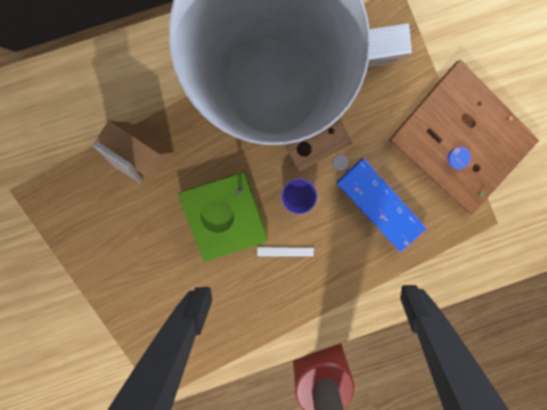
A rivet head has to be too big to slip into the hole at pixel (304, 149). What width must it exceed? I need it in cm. 2
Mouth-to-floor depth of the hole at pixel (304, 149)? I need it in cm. 2
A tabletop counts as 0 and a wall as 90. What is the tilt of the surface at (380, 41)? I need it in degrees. 0
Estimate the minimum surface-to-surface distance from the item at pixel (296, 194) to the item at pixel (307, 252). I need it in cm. 6
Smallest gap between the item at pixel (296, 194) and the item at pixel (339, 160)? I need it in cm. 4
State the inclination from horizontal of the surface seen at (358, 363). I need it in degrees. 0
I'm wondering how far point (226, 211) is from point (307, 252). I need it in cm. 13
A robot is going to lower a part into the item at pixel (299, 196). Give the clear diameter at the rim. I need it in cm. 4
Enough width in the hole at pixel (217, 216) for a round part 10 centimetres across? no
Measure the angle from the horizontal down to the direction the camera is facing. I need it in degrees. 79
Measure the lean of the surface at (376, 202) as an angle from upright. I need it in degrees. 90
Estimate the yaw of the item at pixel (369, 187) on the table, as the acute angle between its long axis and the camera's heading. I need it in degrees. 45
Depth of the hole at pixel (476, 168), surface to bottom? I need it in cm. 1
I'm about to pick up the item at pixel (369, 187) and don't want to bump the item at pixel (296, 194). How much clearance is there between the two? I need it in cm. 3
